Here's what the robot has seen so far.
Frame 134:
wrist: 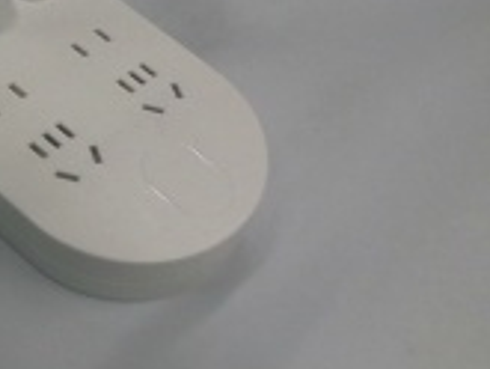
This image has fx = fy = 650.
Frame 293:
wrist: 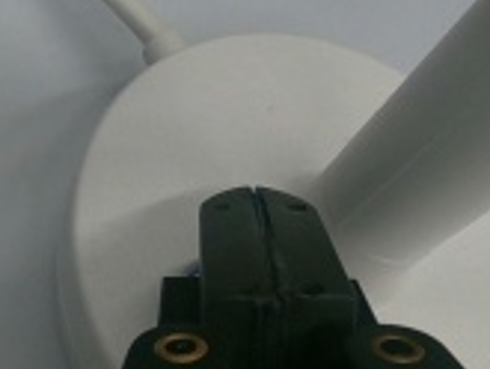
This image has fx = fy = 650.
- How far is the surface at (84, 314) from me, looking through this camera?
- 4.1 in
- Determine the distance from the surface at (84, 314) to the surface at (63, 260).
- 0.6 in
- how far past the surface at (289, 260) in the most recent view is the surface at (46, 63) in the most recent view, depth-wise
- 2.9 in
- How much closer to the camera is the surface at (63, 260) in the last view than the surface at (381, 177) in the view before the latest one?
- 7.0 in
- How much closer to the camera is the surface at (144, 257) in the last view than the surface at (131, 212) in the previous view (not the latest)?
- 4.0 in
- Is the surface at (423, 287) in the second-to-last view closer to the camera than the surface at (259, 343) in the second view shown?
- no
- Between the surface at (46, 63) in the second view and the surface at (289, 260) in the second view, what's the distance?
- 3.9 in
